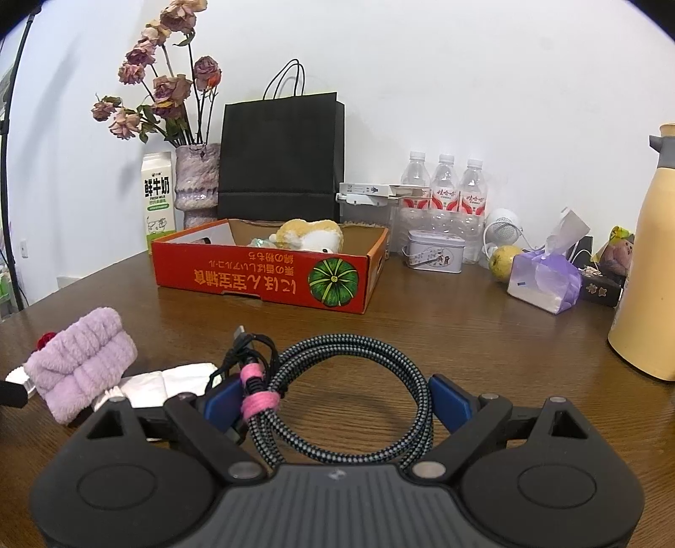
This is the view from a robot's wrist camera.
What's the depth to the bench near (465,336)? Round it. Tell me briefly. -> About 32 cm from the camera.
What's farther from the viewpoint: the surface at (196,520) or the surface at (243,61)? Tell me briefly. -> It's the surface at (243,61).
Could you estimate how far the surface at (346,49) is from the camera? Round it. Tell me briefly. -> About 53 cm from the camera.
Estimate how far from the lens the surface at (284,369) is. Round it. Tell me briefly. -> Roughly 14 cm from the viewpoint.
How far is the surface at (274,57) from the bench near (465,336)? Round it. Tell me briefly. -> They're about 72 cm apart.
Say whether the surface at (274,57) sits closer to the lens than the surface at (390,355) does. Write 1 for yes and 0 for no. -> 0
